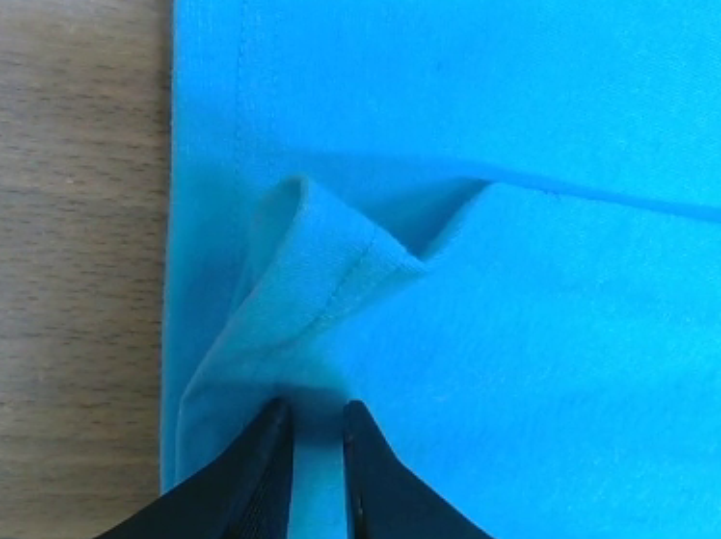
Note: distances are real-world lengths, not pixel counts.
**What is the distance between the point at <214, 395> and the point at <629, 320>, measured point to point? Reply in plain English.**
0.089 metres or so.

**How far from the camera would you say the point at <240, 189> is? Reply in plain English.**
0.136 metres from the camera.

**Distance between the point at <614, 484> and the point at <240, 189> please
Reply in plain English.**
It's about 0.110 metres.

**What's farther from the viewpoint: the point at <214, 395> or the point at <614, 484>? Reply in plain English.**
My answer is the point at <614, 484>.

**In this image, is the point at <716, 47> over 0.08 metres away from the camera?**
Yes

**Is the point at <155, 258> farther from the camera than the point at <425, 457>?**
No

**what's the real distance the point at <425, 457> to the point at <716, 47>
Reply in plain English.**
The distance is about 0.102 metres.

